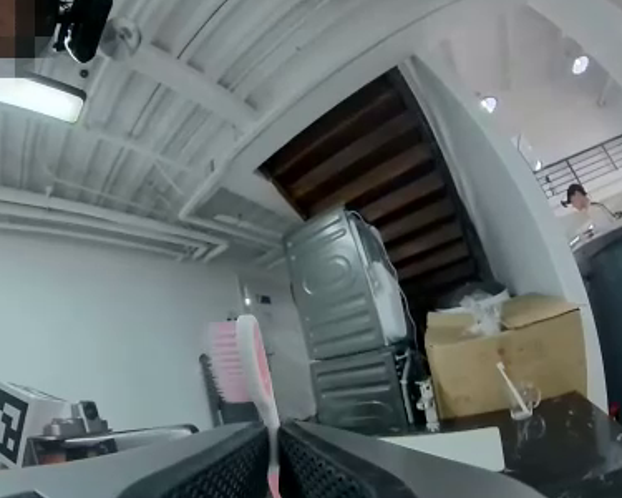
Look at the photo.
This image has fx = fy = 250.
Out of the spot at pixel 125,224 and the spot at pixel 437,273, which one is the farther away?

The spot at pixel 437,273.

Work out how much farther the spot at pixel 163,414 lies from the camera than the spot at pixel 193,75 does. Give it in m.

About 0.38 m.

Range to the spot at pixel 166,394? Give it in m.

About 1.78 m.

